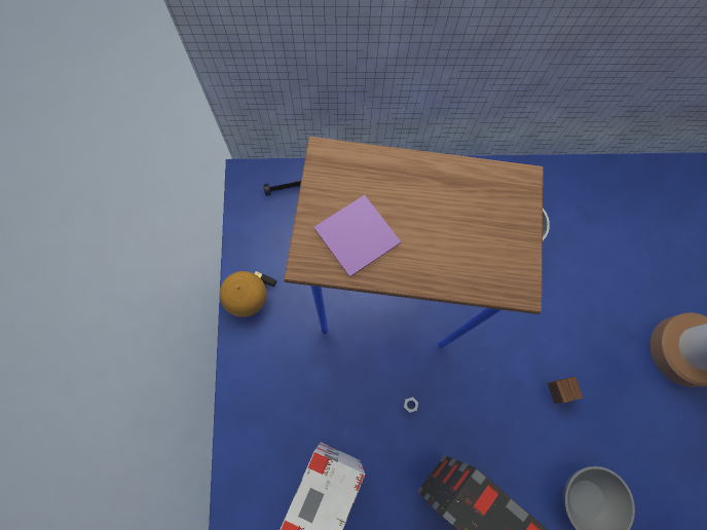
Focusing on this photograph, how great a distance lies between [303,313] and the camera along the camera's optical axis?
0.705 m

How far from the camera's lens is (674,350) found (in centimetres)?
66.5

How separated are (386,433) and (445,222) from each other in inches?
14.58

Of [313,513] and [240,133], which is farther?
[240,133]

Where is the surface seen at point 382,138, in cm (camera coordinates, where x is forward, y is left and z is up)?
(83.0, -5.2, 22.5)

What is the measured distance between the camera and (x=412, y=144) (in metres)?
0.851

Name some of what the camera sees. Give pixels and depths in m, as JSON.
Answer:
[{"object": "box", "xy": [485, 517], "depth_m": 0.477}, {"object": "bowl", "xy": [598, 504], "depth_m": 0.628}, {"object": "cube", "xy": [565, 390], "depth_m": 0.649}]

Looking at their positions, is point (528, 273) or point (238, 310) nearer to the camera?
point (528, 273)

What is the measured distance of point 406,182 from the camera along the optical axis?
1.392ft

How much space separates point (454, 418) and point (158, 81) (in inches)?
60.19

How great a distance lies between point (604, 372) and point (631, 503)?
7.03 inches

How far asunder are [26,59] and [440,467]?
1.893 metres

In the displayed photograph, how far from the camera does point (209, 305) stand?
1.396 m

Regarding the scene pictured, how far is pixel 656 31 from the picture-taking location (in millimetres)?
612

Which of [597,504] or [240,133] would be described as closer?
[597,504]

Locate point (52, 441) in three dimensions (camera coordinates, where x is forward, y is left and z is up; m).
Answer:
(1.271, 0.820, -0.481)

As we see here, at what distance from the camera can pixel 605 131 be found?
32.77 inches

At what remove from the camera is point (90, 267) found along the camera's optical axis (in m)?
1.423
